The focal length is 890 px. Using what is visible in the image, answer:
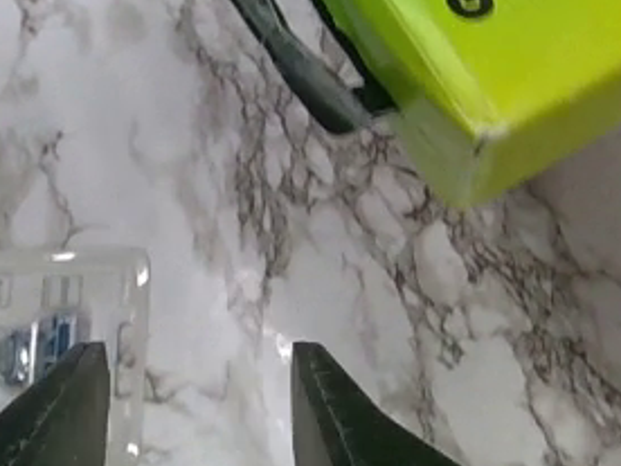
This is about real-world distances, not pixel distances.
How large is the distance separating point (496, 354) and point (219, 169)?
0.516ft

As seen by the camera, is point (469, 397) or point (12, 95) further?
point (12, 95)

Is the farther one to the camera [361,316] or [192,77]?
[192,77]

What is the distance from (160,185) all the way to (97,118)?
0.051 metres

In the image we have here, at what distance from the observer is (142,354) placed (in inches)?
15.99

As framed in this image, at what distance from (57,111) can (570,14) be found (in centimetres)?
33.9

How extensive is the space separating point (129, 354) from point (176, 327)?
2.5cm

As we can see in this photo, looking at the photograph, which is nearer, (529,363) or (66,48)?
(529,363)

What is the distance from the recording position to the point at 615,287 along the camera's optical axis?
0.415 meters

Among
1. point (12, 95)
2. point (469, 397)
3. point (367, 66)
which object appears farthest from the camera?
point (12, 95)

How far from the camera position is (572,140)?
17.4cm

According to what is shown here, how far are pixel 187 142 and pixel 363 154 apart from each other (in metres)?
0.087

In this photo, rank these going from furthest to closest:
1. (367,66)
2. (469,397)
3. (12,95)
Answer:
(12,95) > (469,397) > (367,66)

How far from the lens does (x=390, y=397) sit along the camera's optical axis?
0.400 metres

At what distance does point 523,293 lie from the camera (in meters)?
0.414

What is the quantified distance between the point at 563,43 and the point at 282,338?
27.0cm

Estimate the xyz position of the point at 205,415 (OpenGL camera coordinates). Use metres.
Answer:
(-0.048, -0.083, -0.397)

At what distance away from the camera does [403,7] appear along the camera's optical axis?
0.160m

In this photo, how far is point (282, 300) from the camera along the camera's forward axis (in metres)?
0.414

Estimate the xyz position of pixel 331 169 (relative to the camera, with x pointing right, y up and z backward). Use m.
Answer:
(0.010, 0.031, -0.435)

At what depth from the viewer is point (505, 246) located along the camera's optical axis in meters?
0.422

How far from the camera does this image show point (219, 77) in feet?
1.485

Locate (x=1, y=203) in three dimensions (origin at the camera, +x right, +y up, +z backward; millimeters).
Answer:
(-155, 15, -431)
